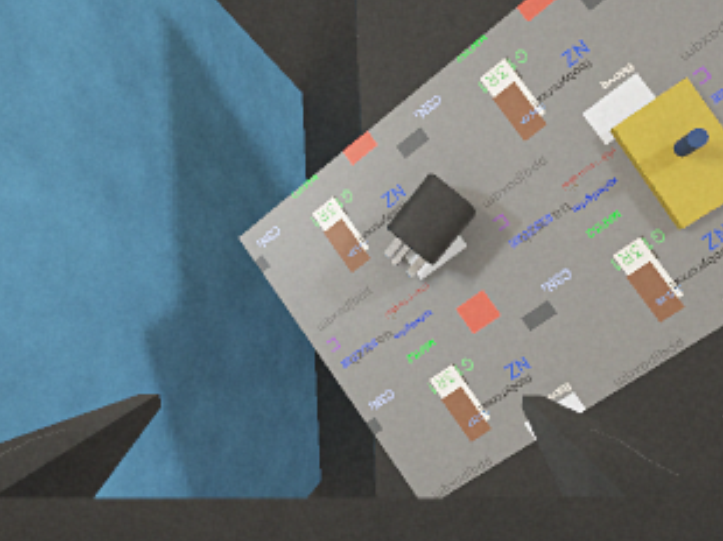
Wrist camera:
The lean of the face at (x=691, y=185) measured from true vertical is 90 deg.
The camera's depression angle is 75 deg.
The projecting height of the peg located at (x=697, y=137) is 0.8 in.
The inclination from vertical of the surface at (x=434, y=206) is 89 deg.
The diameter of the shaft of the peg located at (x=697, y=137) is 0.5 in.
